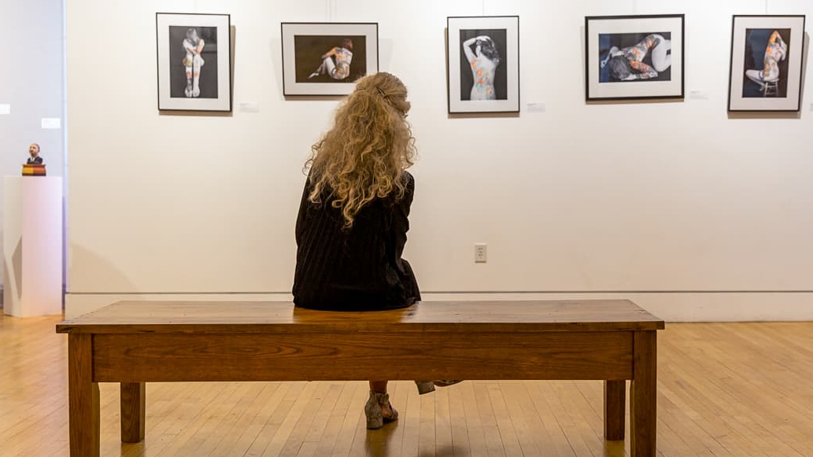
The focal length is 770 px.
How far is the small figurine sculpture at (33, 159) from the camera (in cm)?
625.4
